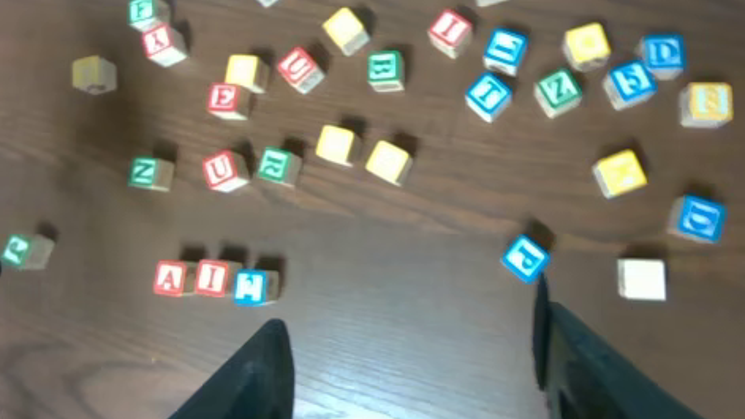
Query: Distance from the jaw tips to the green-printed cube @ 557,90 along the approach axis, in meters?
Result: roughly 0.368 meters
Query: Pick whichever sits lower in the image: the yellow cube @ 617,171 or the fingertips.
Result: the fingertips
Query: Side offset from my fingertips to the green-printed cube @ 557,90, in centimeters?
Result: right: 13.7 centimeters
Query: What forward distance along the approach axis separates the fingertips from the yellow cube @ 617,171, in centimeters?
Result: roughly 31.9 centimeters
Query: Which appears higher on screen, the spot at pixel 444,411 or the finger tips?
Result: the finger tips
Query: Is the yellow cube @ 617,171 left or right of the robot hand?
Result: right
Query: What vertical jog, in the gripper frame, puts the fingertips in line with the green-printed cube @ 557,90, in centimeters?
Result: down: 6.0 centimeters
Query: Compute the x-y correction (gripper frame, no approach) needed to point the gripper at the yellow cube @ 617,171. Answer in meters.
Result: right: 0.182 meters, down: 0.116 meters
